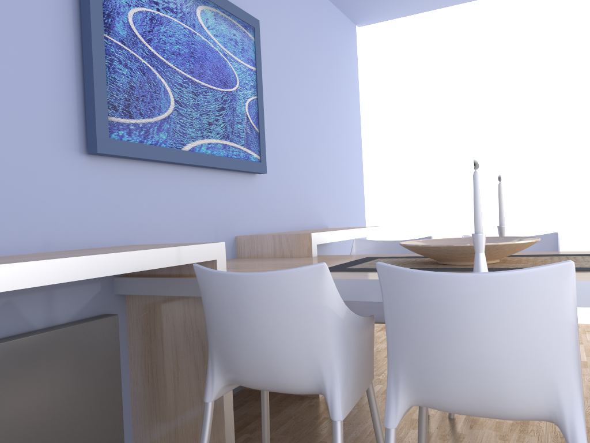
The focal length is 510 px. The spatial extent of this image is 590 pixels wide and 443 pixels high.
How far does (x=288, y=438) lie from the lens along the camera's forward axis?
7.02 ft

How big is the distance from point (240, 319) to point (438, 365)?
0.54 metres

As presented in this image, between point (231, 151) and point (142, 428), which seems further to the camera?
point (231, 151)

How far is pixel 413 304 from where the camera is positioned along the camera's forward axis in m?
1.21

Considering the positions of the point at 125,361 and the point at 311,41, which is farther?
the point at 311,41

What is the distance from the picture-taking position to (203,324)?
74.9 inches

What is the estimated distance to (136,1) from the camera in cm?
211

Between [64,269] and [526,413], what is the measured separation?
1164 millimetres

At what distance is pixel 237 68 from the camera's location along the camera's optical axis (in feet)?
9.10

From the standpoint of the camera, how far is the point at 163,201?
2.30m

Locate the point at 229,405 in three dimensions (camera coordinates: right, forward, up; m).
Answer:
(-0.24, 1.90, -0.68)

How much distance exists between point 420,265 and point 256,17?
78.6 inches

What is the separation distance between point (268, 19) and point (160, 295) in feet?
6.74

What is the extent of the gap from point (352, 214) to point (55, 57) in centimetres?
301

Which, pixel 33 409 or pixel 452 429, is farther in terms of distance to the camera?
pixel 452 429

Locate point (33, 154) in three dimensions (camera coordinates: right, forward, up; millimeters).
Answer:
(-889, 1738, 226)

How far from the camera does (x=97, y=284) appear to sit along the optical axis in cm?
195

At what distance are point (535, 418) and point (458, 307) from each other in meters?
0.32

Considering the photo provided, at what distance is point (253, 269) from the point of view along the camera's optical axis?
2.06 meters

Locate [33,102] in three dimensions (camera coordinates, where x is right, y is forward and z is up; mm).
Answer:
(-893, 1746, 405)

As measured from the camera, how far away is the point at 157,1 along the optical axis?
2.23 m

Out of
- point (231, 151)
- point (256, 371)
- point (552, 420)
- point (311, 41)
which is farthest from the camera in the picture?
point (311, 41)

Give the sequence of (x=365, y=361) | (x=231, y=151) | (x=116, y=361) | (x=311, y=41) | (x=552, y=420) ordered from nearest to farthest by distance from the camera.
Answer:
(x=552, y=420), (x=365, y=361), (x=116, y=361), (x=231, y=151), (x=311, y=41)
